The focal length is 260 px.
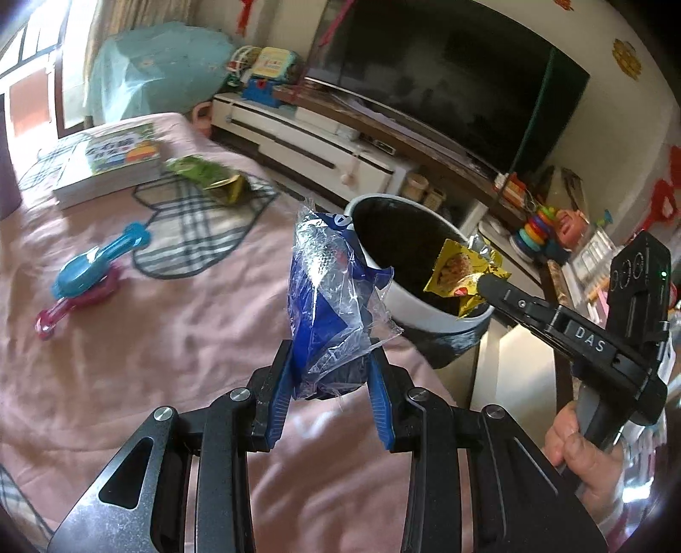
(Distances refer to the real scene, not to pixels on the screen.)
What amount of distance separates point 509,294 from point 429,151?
946 millimetres

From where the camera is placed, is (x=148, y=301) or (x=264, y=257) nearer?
(x=148, y=301)

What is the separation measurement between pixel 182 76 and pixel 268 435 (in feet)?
5.399

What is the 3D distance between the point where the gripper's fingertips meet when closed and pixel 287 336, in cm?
7.3

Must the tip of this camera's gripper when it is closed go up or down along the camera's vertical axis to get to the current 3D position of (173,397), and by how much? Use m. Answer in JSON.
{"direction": "down", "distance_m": 0.043}

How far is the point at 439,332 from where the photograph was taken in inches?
8.65

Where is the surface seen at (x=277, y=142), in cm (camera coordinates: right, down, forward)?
(-24.7, -67.3, 114.4)

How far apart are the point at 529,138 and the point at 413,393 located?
3.805 ft

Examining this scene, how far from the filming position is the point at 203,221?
0.247 meters

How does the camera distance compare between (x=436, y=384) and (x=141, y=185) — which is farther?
(x=141, y=185)

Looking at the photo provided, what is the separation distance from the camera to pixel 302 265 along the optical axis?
0.126 metres

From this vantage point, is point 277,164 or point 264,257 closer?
point 264,257

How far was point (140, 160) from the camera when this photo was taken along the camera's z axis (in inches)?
9.55

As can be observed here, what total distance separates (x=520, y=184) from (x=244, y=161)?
1.025 meters

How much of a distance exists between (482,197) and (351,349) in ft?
3.249

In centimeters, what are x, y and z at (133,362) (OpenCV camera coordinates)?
(-13.9, 5.8, 14.2)

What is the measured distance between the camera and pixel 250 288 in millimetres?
214

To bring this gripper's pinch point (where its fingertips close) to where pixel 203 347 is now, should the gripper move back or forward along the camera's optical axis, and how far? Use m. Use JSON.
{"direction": "forward", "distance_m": 0.039}

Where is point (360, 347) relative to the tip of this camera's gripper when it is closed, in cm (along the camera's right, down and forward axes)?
(1.4, -0.7, -2.5)

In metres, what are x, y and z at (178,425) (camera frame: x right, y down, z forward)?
(-0.049, 0.047, 0.066)

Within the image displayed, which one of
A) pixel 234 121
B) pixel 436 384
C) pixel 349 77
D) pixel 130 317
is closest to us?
pixel 130 317

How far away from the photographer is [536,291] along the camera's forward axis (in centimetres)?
84.5

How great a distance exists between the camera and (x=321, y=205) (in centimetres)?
118.1

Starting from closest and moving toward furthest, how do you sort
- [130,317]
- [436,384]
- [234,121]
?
1. [130,317]
2. [436,384]
3. [234,121]

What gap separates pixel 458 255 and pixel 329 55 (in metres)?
1.345

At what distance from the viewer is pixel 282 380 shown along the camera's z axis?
3.56 inches

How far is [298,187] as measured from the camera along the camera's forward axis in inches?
48.16
